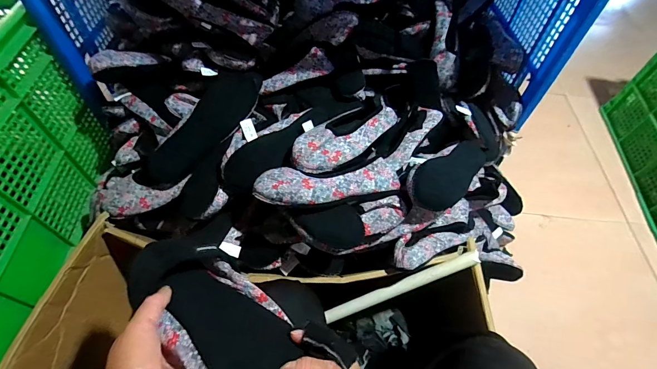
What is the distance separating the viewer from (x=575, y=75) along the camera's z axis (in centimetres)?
170.6

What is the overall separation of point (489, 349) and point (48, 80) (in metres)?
0.916

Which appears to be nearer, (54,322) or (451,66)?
(54,322)

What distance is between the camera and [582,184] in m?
1.274

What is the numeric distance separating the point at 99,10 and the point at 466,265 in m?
0.969

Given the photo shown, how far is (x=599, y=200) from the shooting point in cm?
121.8

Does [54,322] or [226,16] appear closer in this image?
[54,322]

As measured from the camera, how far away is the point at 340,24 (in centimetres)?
80.4

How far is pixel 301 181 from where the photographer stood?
0.552 m

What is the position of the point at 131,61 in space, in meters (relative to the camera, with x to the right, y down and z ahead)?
(-0.392, -0.245, 0.674)

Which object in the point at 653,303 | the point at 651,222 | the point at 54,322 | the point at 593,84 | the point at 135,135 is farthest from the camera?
the point at 593,84

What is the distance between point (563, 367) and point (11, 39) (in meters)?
1.608

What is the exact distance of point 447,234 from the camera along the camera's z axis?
66.0 cm

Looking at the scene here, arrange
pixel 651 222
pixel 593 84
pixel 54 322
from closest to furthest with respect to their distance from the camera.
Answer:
pixel 54 322 → pixel 651 222 → pixel 593 84

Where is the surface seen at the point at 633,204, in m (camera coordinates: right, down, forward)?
(1.058, 0.071, 1.173)

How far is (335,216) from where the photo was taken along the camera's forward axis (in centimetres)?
57.1

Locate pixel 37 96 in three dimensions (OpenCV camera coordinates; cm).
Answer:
(-56.8, -17.1, 65.9)

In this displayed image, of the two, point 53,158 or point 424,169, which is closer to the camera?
point 424,169

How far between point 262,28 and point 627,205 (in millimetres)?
1332

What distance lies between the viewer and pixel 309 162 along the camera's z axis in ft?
1.898

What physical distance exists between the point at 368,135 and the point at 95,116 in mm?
672

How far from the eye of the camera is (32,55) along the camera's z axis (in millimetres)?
654

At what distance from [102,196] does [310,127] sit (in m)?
0.448
